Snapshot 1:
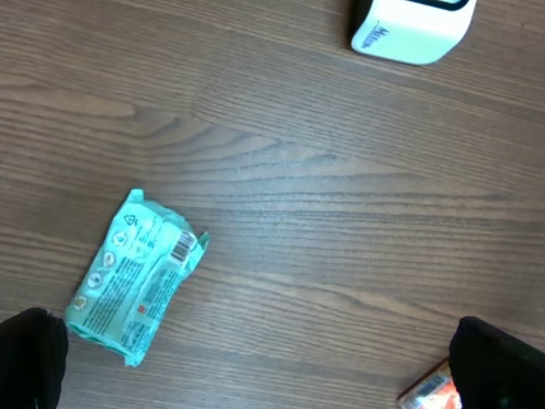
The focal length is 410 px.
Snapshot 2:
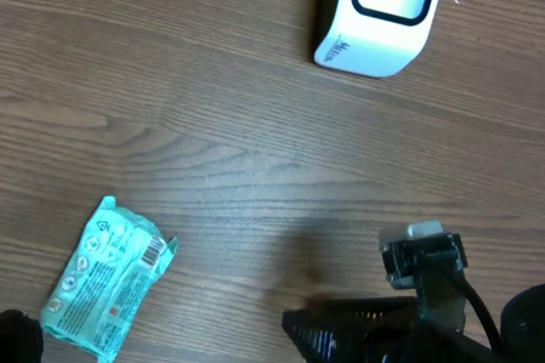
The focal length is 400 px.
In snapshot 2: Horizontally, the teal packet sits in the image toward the left.
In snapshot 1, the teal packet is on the left.
